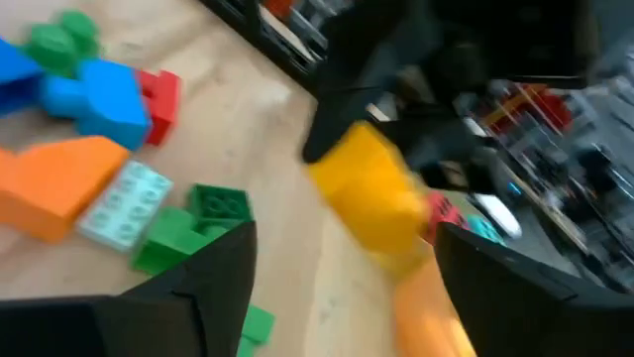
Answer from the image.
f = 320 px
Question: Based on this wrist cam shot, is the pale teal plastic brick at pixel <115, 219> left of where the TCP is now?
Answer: Yes.

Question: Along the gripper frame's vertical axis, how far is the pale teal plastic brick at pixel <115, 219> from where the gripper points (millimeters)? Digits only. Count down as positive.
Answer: 39

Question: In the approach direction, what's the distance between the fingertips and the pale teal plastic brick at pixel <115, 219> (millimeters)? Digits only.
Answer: 85

